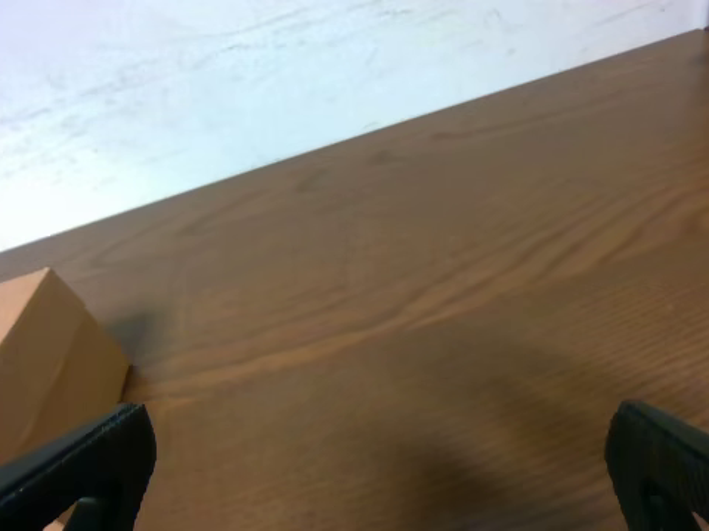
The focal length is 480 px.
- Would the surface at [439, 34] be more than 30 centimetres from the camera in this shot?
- Yes.
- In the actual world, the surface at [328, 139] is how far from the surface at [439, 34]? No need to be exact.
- 18 centimetres.
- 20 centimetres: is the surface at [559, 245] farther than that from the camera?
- Yes.
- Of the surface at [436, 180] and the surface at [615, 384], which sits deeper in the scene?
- The surface at [436, 180].
